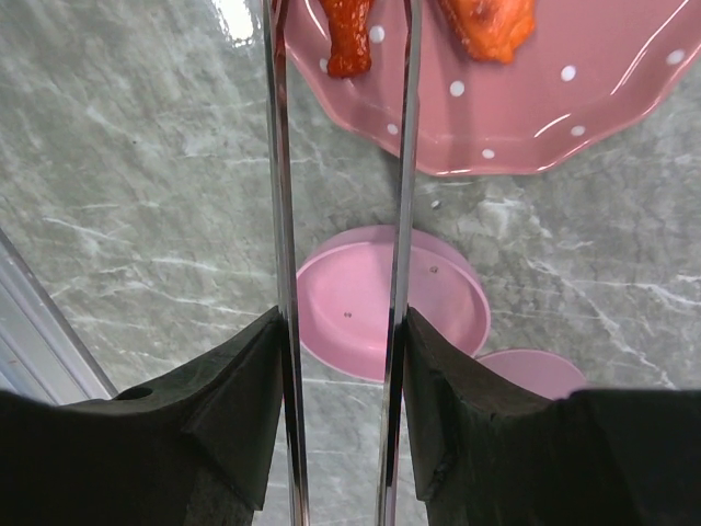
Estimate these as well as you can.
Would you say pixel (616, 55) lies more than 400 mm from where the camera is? Nope
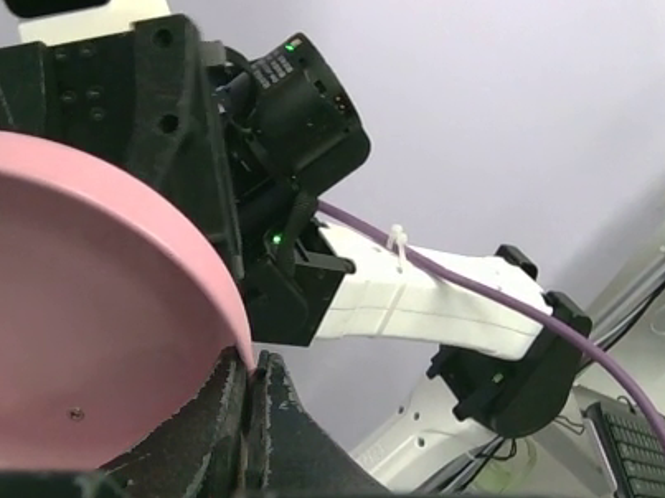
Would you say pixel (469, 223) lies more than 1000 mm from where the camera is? Nope
